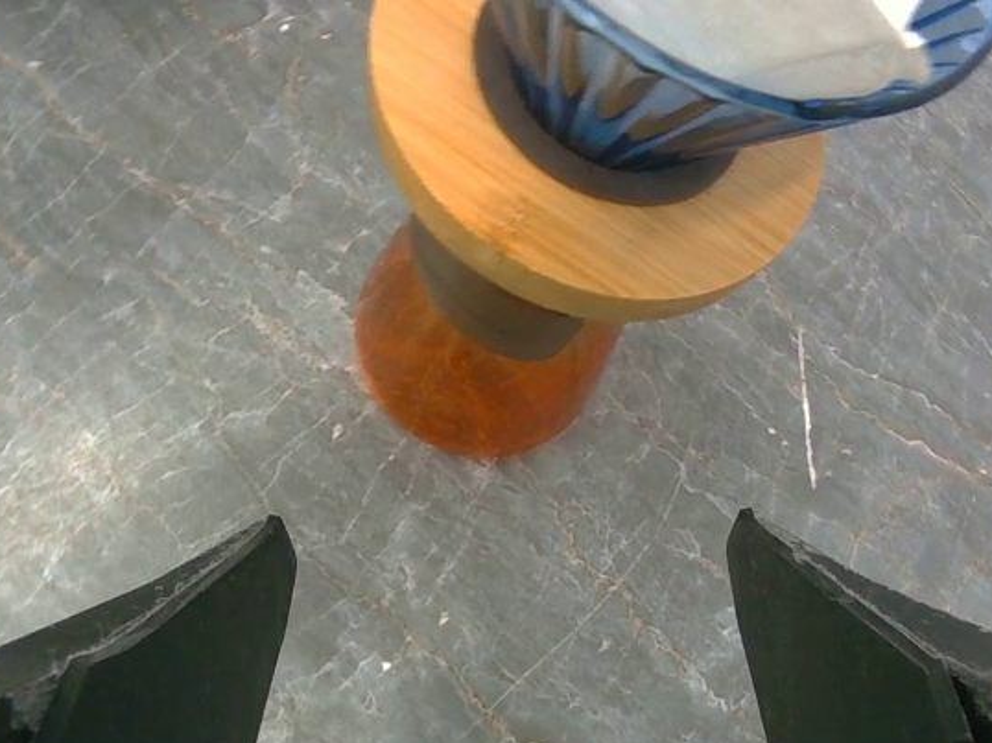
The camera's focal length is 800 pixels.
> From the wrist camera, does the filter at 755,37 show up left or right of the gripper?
Right.
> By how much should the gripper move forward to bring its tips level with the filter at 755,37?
1.3 cm.
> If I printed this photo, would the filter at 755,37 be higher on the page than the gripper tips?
Yes.
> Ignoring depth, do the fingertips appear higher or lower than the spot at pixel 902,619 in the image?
Higher.
